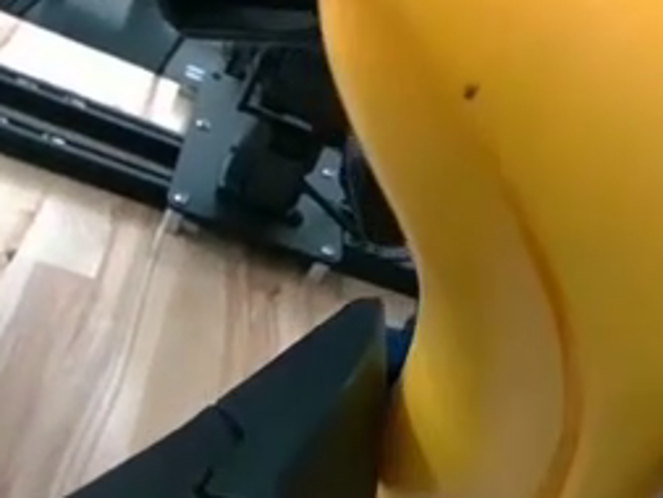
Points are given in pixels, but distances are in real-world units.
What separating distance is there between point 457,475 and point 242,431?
0.079 ft

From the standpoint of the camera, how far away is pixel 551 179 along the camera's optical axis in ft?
0.192

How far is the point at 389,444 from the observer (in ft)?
0.317

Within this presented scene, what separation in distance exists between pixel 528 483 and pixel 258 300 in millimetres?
512

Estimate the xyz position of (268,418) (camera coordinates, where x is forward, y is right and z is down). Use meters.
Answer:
(0.075, -0.005, 0.014)

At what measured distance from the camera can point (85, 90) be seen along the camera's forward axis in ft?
2.196

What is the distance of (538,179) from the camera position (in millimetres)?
58

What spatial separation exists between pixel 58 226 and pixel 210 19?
0.416 metres

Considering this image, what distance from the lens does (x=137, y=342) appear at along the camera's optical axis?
0.512 metres

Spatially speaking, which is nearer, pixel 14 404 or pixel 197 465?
pixel 197 465

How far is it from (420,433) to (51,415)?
39.5 cm

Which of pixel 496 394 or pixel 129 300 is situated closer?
pixel 496 394

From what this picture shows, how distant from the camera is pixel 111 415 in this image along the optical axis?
46.4 cm

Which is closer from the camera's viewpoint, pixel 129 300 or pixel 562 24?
pixel 562 24

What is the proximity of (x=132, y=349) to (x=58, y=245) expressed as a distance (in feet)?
0.292

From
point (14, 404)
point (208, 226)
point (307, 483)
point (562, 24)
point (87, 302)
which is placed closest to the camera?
point (562, 24)

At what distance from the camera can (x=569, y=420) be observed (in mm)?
72

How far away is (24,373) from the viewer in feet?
1.523

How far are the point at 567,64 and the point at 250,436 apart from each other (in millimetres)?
40

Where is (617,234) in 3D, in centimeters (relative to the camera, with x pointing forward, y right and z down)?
(6.2, 2.2, -0.1)

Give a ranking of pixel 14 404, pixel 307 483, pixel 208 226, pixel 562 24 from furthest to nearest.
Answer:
pixel 208 226, pixel 14 404, pixel 307 483, pixel 562 24

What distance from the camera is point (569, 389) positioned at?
0.070 m

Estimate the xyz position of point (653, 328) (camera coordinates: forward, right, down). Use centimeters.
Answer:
(6.7, 2.6, 0.7)
